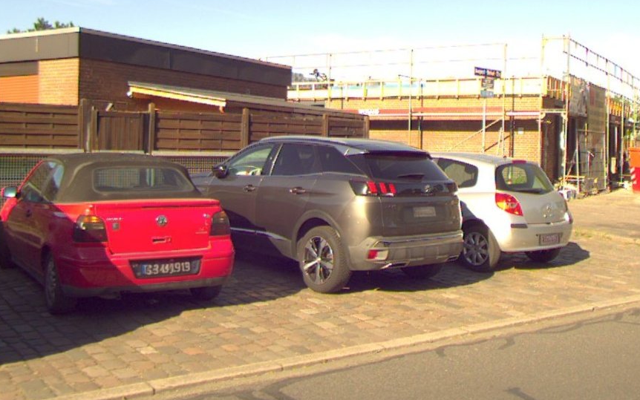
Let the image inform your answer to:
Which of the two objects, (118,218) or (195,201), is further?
(195,201)

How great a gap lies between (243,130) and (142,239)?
24.9ft

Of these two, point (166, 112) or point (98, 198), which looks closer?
point (98, 198)

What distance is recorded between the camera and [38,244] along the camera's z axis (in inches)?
272

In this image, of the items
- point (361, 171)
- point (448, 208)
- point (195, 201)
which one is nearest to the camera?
point (195, 201)

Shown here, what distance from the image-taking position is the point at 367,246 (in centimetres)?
757

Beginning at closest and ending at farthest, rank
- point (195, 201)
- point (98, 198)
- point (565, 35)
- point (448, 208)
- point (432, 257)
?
1. point (98, 198)
2. point (195, 201)
3. point (448, 208)
4. point (432, 257)
5. point (565, 35)

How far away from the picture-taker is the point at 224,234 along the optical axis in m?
6.98

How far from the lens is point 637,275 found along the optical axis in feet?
30.4

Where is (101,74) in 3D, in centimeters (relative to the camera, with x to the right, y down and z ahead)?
(-460, -254, 1526)

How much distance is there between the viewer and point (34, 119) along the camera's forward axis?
11687 millimetres

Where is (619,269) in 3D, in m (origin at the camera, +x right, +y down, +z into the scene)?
(3.95, 0.87, 9.72)

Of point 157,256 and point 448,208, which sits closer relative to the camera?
point 157,256

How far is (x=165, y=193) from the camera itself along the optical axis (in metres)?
6.64

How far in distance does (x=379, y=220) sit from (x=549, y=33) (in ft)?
49.0

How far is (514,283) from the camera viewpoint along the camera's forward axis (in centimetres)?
866

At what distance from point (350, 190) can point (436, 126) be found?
16.8m

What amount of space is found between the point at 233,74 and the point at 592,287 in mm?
12613

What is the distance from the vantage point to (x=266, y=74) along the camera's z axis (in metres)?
20.2

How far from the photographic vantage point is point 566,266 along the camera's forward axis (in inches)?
379

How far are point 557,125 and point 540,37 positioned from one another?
385cm

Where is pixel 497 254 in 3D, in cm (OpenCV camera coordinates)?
(249, 74, 1038)

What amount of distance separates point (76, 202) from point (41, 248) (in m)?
0.87
